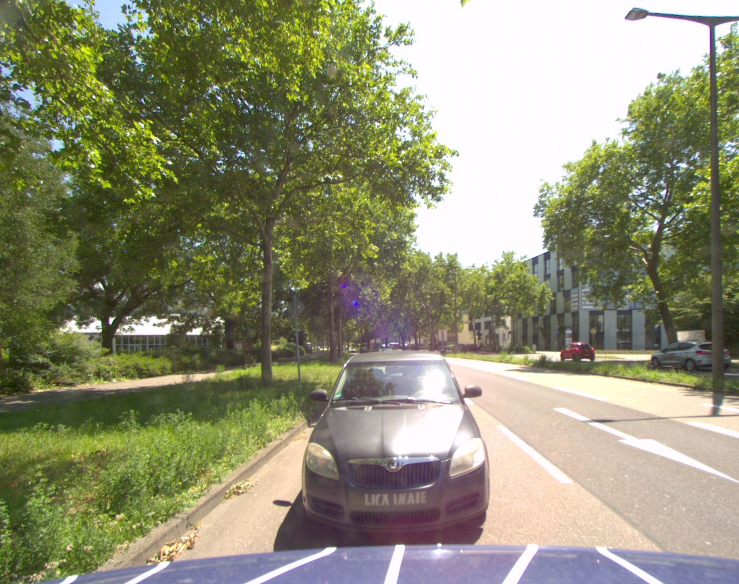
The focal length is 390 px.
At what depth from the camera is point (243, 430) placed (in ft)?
21.0

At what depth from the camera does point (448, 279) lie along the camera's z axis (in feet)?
188

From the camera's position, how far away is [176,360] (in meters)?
22.4

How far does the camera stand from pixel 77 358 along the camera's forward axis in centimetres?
1623

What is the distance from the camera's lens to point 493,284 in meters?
58.9

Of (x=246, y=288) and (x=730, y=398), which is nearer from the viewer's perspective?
(x=730, y=398)

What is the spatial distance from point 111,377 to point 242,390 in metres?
8.00

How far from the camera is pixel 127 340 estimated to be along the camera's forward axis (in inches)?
2378

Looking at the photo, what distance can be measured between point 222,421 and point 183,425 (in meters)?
0.70

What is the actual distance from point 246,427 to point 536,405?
7.28 m

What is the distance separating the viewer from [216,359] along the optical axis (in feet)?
86.3

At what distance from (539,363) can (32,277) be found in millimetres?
24027

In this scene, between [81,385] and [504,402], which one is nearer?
[504,402]

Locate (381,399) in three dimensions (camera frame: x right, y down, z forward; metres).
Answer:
(0.18, 1.41, 5.00)

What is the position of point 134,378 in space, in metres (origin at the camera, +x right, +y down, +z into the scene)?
(-10.70, 4.09, 18.63)

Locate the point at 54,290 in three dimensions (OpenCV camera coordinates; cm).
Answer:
(-1198, 9, 1633)

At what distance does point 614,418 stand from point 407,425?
21.6 ft

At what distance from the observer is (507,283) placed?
188 ft

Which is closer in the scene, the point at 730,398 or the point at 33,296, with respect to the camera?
the point at 730,398

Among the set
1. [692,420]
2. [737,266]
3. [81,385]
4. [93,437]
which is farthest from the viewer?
[737,266]

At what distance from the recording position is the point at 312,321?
52850 mm

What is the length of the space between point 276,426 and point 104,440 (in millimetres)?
2706

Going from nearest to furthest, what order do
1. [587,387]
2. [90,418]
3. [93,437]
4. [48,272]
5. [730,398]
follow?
[93,437], [90,418], [730,398], [587,387], [48,272]
